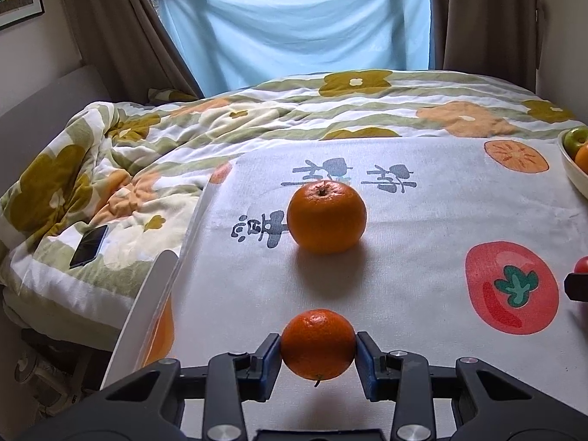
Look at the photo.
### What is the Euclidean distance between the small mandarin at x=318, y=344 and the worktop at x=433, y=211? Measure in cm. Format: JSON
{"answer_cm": 18.1}

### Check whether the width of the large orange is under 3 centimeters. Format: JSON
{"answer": false}

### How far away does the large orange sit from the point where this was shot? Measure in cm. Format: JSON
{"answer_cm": 21.7}

